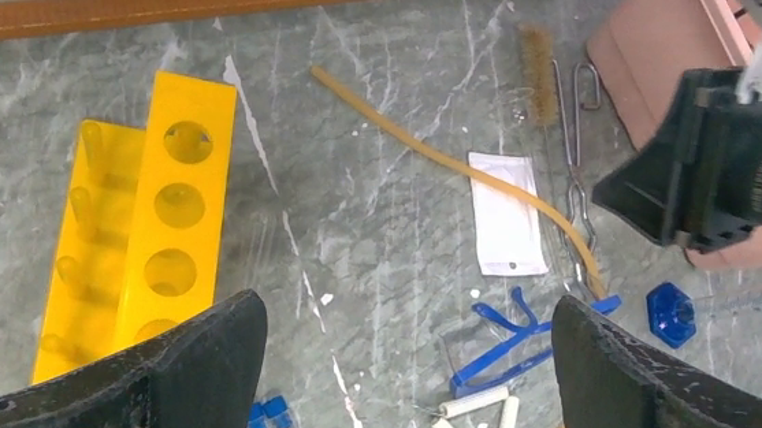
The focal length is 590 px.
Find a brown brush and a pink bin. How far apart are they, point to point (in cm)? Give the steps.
Brown brush: pixel (535, 34), depth ~ 50.4 cm
Pink bin: pixel (672, 32), depth ~ 45.8 cm
Offset across the image ~ 10.0 cm
Depth offset = 50.4 - 45.8 = 4.6 cm
Straight-line distance = sqrt(offset across the image**2 + depth offset**2) = sqrt(10.0**2 + 4.6**2) = 11.0 cm
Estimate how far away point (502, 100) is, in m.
0.495
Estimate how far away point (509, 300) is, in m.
0.448
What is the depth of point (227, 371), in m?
0.121
